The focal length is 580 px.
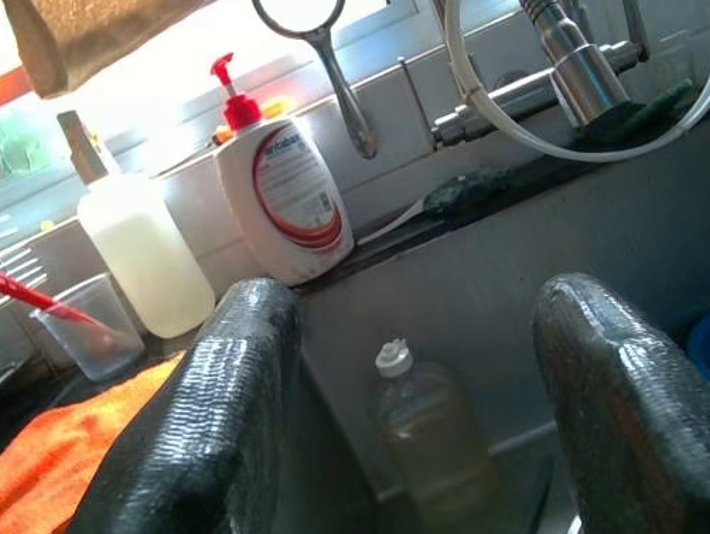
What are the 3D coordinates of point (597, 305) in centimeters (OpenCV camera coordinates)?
(3.6, 0.6, 8.2)

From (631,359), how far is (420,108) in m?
0.432

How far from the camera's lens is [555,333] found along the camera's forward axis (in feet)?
0.295

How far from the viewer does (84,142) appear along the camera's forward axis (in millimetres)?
450

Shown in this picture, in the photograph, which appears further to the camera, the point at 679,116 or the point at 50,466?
the point at 679,116

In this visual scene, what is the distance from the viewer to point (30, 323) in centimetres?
54.1

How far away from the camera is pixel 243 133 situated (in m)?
0.456

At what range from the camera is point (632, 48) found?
0.440 metres

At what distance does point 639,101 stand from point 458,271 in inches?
8.26

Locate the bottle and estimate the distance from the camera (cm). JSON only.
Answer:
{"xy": [425, 427], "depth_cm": 45.0}

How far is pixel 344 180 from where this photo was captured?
0.520 m

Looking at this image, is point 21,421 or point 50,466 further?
point 21,421

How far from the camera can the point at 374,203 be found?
1.721 ft

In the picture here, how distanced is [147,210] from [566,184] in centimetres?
35.0

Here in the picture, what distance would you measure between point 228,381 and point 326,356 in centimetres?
42.5

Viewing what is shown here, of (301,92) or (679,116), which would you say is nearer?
(679,116)

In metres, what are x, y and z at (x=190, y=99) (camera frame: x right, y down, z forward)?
(-0.169, -0.171, 0.584)

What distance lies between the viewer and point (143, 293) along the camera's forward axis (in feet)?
1.621
